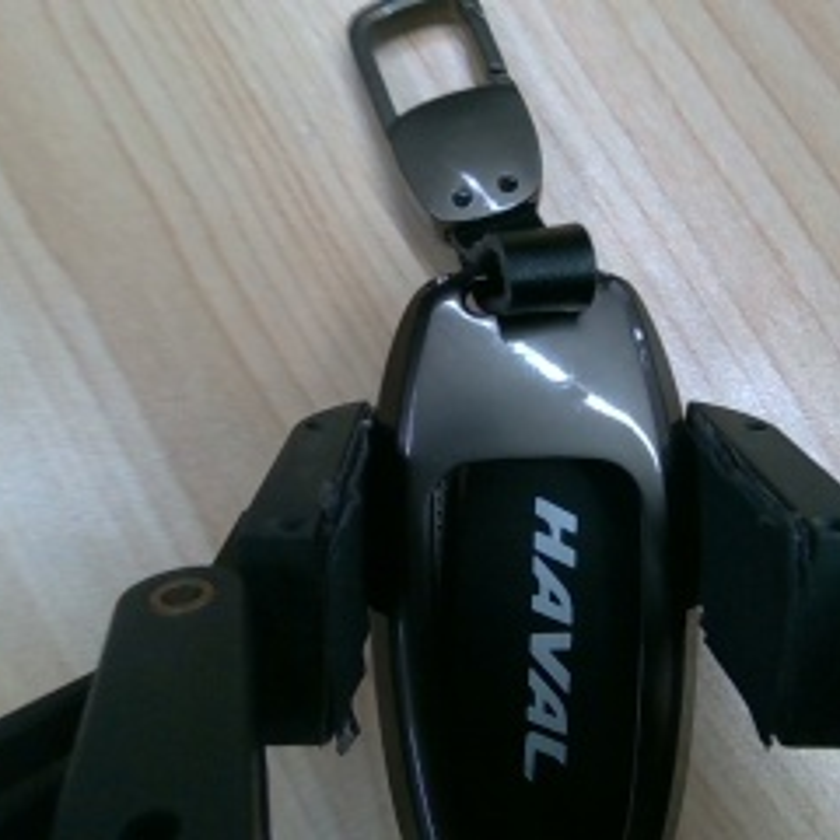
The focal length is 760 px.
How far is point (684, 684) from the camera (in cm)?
8.4
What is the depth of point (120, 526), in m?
0.119
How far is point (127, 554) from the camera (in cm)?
11.9
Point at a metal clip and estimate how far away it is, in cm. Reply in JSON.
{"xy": [463, 138], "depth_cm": 11.3}
